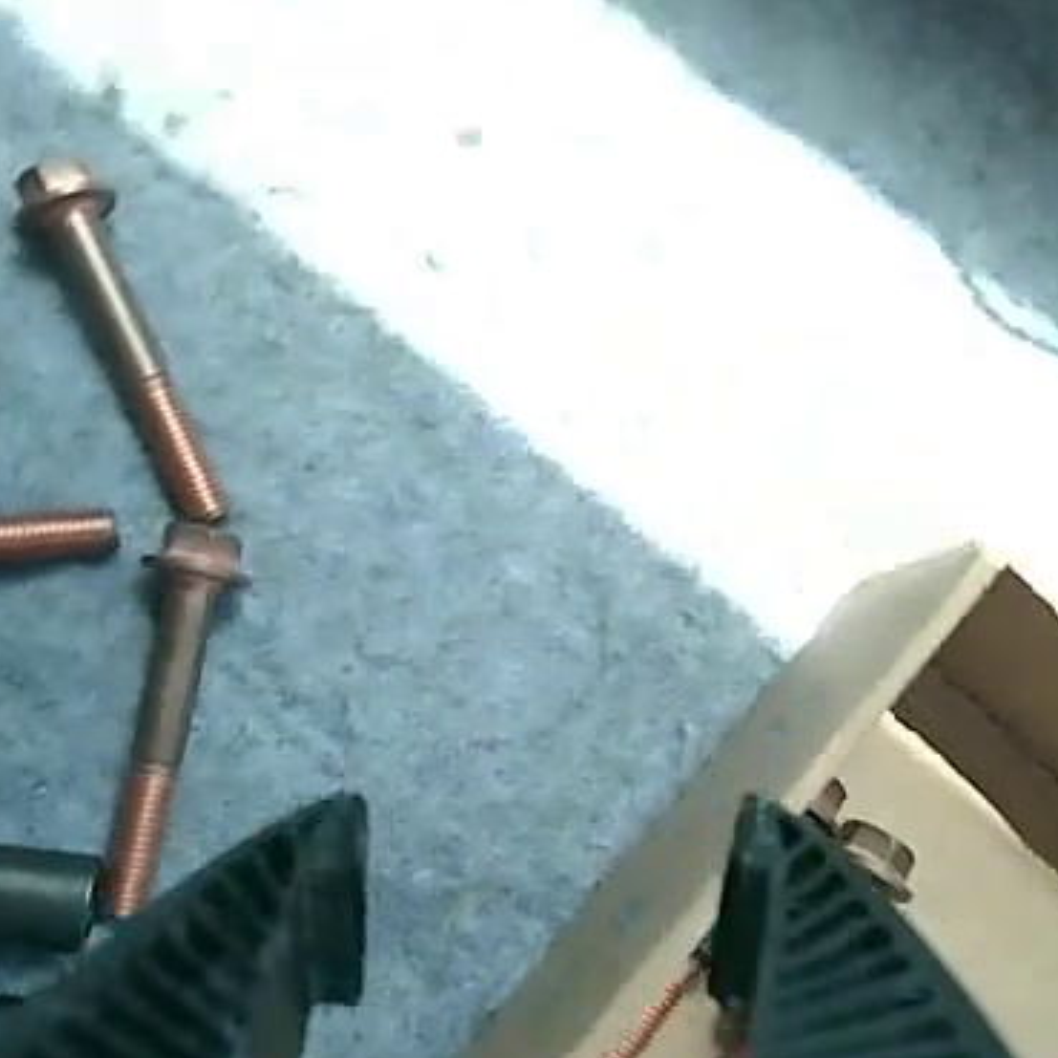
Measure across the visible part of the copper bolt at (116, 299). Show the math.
Physical size ≈ 7.3 cm
Edges: (45, 165), (228, 510)
Size in the image = √((228 − 45)² + (510 − 165)²) = 391 px
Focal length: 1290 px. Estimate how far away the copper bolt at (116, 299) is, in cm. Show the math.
Distance from the camera = focal length × physical size / size in the image = 1290 × 7.3 / 391 = 24.1 cm
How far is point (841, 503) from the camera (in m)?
0.284
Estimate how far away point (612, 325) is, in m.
0.280
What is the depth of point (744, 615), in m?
0.276
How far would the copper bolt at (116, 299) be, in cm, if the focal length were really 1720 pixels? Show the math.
Distance from the camera = focal length × physical size / size in the image = 1720 × 7.3 / 391 = 32.1 cm
